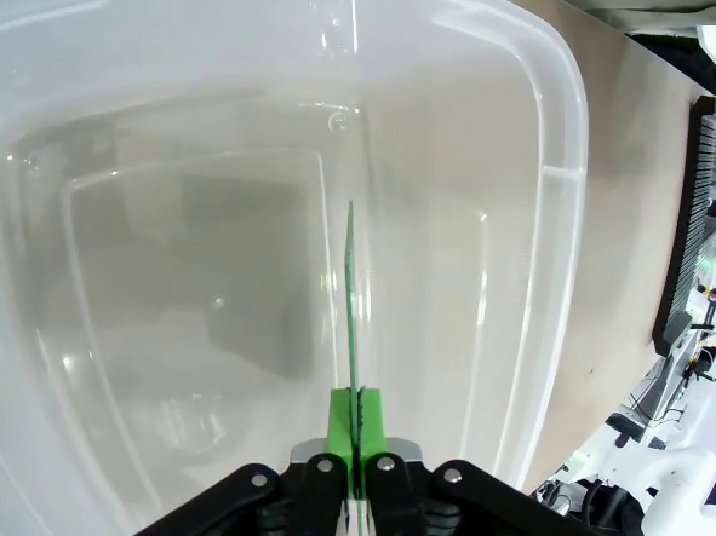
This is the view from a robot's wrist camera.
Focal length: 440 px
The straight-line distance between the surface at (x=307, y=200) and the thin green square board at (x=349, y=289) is 49 mm.
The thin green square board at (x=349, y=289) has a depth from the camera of 214 mm.
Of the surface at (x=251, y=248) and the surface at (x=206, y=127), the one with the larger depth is the surface at (x=251, y=248).
